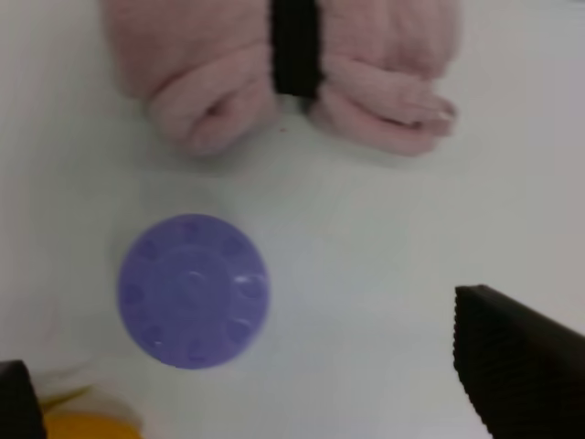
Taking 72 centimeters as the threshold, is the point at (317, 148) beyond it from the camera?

No

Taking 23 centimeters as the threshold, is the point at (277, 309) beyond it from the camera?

Yes

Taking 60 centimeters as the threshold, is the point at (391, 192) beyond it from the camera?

No

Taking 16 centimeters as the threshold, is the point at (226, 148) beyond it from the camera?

Yes

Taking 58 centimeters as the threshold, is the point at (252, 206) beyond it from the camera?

No

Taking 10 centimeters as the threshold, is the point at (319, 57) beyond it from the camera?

Yes

